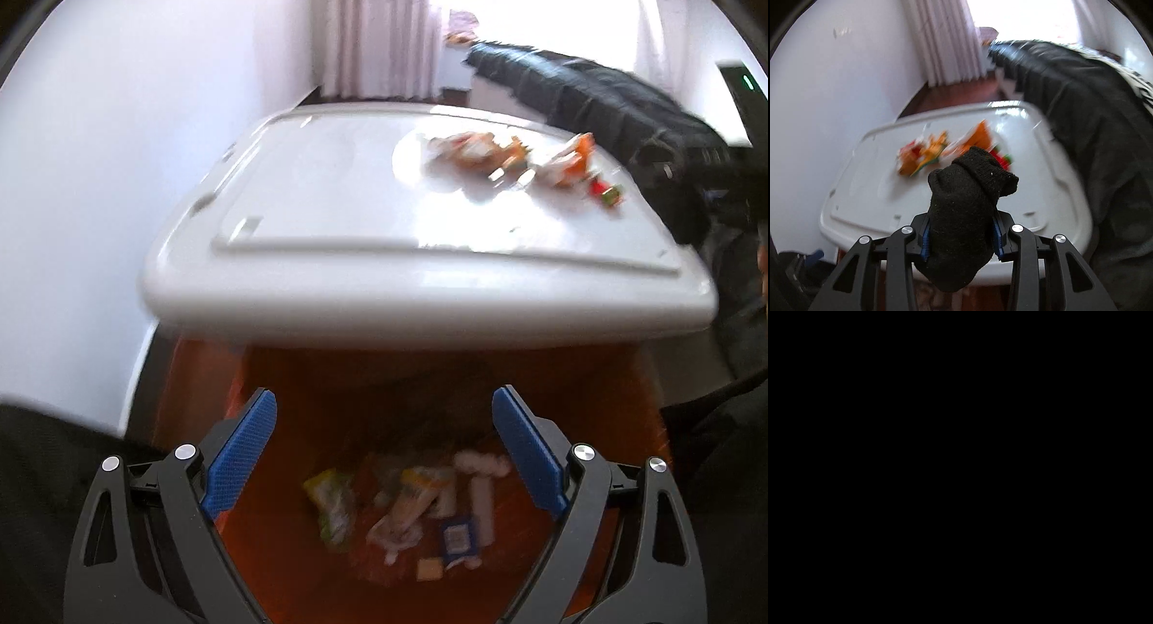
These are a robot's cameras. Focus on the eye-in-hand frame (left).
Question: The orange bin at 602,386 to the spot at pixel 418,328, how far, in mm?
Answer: 229 millimetres

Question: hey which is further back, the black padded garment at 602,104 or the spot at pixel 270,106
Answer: The spot at pixel 270,106

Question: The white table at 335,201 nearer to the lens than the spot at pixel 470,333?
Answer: No

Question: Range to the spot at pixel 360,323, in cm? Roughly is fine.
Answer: 18 centimetres

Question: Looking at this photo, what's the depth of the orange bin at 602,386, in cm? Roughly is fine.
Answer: 25 centimetres

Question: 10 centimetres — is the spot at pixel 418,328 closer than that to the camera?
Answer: No

